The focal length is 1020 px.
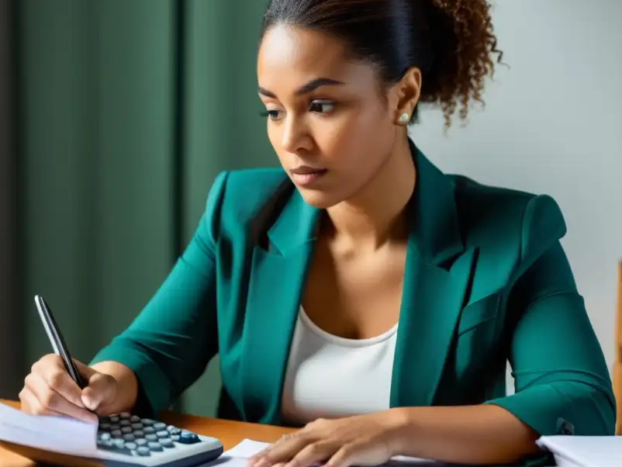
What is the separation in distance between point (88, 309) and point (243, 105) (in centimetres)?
74

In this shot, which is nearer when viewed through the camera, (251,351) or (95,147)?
(251,351)

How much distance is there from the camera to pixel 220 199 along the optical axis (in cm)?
167

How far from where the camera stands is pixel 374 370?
1.51 m

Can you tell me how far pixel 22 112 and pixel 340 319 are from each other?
1.64m

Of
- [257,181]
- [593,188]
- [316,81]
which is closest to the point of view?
[316,81]

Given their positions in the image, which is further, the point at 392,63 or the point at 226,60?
the point at 226,60

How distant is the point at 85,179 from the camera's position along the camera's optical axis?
9.44 feet

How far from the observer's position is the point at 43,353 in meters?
2.96

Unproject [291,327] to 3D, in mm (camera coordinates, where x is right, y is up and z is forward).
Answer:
(-30, -142, 1524)

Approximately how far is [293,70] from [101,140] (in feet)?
5.07

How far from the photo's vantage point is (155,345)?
61.2 inches

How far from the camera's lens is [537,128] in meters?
2.68

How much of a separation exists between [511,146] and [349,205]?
3.96 ft

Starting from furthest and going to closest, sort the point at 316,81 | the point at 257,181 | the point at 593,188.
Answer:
the point at 593,188, the point at 257,181, the point at 316,81

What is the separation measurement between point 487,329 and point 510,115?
4.39 feet

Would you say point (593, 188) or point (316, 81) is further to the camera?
point (593, 188)

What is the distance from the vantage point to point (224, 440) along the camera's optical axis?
49.6 inches

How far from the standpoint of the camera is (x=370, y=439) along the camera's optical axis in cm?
113

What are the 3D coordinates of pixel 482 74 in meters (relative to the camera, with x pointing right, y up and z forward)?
(0.29, 0.27, 1.70)

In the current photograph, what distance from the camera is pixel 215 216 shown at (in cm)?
165

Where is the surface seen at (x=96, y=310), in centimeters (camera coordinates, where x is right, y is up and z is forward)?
(-62, -22, 291)

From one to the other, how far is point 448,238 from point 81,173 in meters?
1.60
